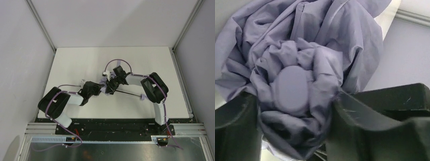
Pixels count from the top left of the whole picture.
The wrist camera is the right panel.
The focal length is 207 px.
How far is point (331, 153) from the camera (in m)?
0.115
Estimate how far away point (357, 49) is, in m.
0.143
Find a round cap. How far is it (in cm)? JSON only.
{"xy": [291, 87], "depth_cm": 10.6}
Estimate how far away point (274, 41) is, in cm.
12.2
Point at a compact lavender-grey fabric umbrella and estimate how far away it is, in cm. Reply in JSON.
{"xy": [301, 50], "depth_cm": 11.7}
